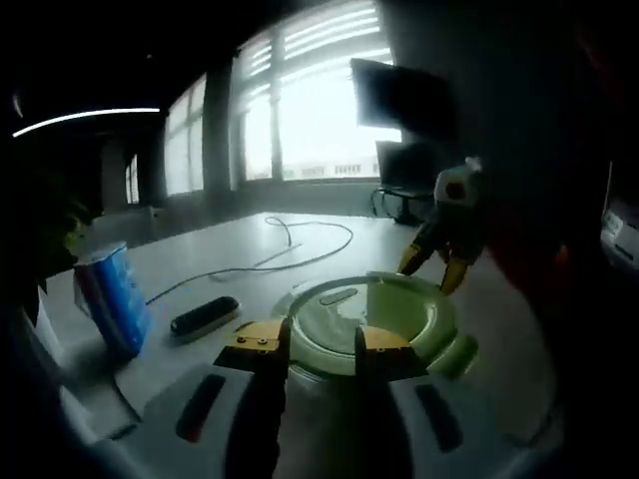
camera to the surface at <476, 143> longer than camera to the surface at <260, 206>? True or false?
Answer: False
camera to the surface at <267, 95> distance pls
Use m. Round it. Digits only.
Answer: 1.7
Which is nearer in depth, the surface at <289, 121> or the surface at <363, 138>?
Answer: surface at <363, 138>
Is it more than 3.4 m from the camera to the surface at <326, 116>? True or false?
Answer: False
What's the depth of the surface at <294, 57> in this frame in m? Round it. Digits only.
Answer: 1.5
